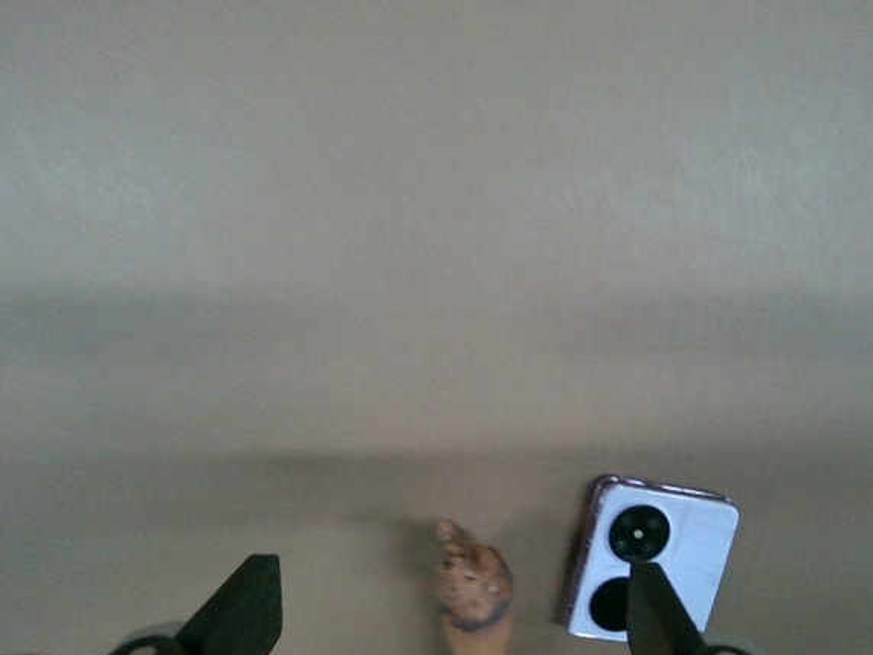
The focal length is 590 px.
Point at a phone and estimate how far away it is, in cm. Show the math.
Position in the image: (679, 527)
Edges: (579, 550), (721, 578)
Span in the image = √((721 − 579)² + (578 − 550)²) = 145 px
True span ≈ 7.6 cm
Depth = focal length × true span / span in the image = 590 × 7.6 / 145 = 30.9 cm
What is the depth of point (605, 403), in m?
0.297
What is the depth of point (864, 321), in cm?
30.1
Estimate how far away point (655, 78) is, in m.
0.269
